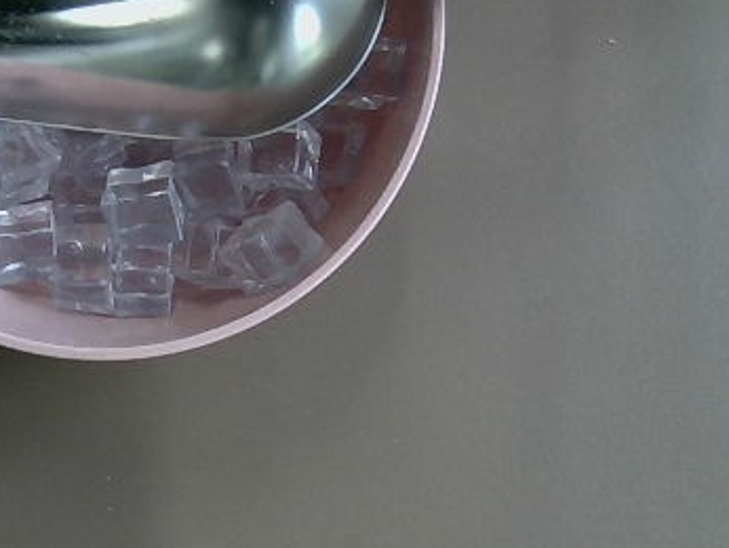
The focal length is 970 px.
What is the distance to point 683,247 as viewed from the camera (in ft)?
1.295

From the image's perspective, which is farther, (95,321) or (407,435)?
(407,435)

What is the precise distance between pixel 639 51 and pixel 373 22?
15.2 cm

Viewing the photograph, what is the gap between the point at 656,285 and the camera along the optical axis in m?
0.392

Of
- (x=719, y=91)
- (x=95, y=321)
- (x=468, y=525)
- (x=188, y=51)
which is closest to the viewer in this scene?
(x=188, y=51)

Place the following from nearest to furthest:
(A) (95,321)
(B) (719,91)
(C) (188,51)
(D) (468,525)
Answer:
1. (C) (188,51)
2. (A) (95,321)
3. (D) (468,525)
4. (B) (719,91)

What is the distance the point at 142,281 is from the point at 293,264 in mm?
53

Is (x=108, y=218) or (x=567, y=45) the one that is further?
(x=567, y=45)

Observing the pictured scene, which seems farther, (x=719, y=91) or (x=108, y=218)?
(x=719, y=91)

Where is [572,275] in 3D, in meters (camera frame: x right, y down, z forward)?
(0.080, 0.001, 0.390)

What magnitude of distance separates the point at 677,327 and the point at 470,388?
84 millimetres

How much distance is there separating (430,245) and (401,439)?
0.251 ft

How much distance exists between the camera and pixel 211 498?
36.8cm

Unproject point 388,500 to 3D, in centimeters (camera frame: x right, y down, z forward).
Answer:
(1.0, 8.8, 37.4)

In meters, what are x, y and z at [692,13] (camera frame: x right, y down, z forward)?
(0.127, -0.101, 0.404)

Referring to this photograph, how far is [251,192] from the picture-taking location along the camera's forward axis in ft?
1.053

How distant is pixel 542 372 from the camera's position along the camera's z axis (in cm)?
38.5

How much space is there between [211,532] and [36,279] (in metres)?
0.120

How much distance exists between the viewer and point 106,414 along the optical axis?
0.367 metres

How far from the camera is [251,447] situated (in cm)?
37.1

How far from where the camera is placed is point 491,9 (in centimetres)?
39.7

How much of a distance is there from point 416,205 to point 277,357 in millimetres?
80

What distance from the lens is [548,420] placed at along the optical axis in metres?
0.383
